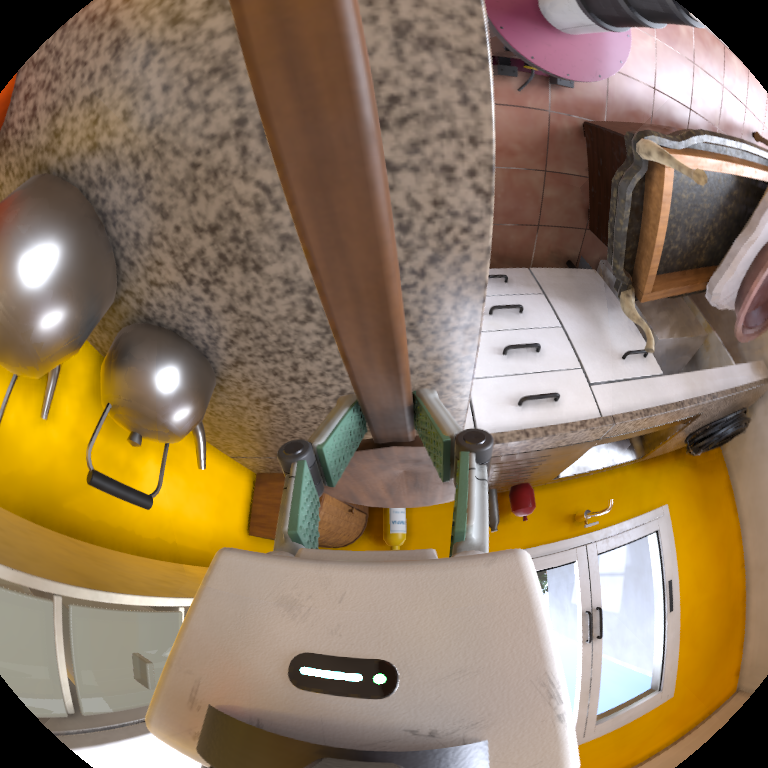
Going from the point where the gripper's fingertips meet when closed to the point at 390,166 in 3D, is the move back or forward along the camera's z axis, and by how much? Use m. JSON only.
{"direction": "forward", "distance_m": 0.021}

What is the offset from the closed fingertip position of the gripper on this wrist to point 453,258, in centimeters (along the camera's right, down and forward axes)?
(6.3, -13.7, 9.2)

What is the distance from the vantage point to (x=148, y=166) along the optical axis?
0.460 ft

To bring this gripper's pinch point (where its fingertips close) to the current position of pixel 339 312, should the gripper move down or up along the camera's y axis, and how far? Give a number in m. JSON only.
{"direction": "up", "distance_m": 0.043}

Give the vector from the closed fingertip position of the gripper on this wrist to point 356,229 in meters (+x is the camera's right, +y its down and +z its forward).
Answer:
(-0.010, -0.061, -0.087)

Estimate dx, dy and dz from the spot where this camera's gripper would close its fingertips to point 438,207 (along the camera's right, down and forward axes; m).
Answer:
(0.043, -0.165, 0.050)

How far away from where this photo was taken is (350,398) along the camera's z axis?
155 millimetres

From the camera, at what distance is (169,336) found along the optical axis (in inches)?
11.96

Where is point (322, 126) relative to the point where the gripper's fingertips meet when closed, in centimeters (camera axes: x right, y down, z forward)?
(-1.6, -7.7, -11.1)

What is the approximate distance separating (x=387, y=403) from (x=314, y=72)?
133mm

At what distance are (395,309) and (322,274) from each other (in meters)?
0.027

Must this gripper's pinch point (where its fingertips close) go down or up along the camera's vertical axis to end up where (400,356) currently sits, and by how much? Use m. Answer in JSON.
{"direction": "up", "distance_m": 0.030}

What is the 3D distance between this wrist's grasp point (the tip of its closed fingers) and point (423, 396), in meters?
0.024

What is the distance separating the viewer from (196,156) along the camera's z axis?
0.148 metres

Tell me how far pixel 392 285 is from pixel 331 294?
0.064 feet

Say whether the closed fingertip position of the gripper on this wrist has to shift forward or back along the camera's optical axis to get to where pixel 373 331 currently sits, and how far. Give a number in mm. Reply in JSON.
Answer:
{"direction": "back", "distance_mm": 55}

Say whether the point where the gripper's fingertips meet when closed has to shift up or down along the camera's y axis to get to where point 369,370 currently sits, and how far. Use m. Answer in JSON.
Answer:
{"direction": "up", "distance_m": 0.025}

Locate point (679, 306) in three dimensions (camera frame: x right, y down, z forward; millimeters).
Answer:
(1424, -374, 841)

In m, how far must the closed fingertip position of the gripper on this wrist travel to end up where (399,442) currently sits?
0.029

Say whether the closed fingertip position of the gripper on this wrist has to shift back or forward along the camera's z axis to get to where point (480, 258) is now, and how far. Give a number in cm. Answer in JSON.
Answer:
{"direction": "forward", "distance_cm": 9.0}
